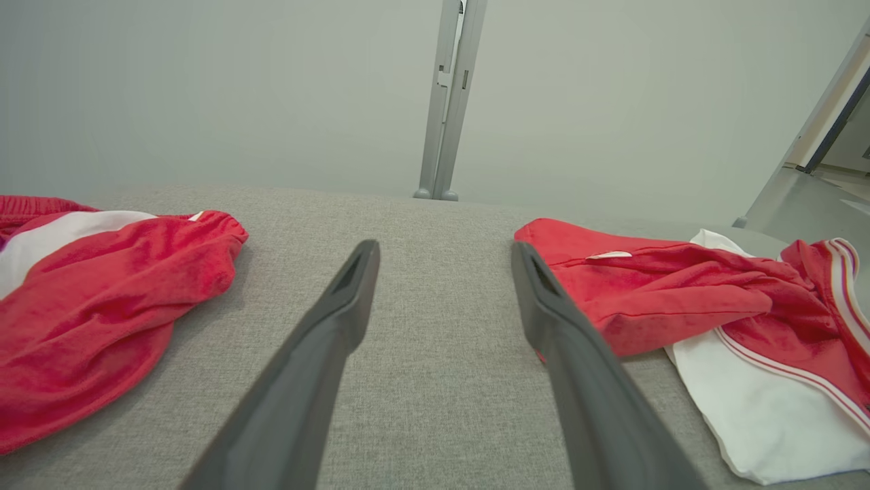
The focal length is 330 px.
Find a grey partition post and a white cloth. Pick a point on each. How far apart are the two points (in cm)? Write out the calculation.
Grey partition post: pixel (442, 104), depth ≈ 66.9 cm
White cloth: pixel (790, 439), depth ≈ 20.5 cm
Gap in the image plane ≈ 45.7 cm
Depth gap = 66.9 - 20.5 = 46.4 cm
Distance = √(gap in the image plane² + depth gap²) = √(45.7² + 46.4²) = 65.1 cm
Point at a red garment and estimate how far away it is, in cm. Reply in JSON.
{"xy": [656, 293], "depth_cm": 23.1}
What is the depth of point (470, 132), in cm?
70.9
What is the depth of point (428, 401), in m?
0.194
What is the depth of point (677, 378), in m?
0.233
